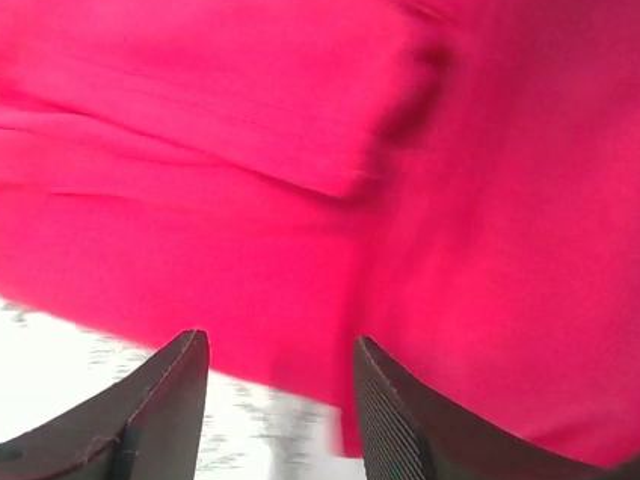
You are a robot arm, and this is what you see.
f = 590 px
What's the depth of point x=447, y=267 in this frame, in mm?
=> about 180 millimetres
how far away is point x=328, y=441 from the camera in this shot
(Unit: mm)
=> about 200 millimetres
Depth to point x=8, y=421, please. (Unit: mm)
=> about 244 millimetres
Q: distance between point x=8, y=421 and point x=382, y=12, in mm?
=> about 222 millimetres
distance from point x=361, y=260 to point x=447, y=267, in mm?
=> about 30 millimetres
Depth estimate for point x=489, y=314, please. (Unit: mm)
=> about 174 millimetres
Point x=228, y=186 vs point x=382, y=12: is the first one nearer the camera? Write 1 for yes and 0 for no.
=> 0
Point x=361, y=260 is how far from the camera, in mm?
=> about 198 millimetres
